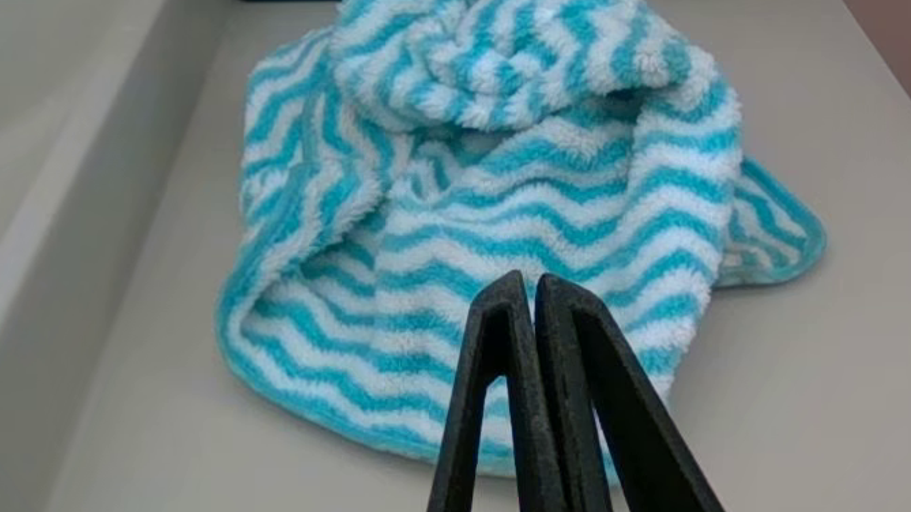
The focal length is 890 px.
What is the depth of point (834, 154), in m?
0.401
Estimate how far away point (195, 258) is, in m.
0.365
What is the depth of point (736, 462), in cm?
29.1
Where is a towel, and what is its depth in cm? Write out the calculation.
Pixel: (499, 185)
Edges: (266, 398), (684, 38)
Apparent size = sqrt((684 - 266)^2 + (398 - 38)^2) = 552 px
Real size: about 19.0 cm
Depth = focal length * real size / apparent size = 890 * 19.0 / 552 = 30.6 cm
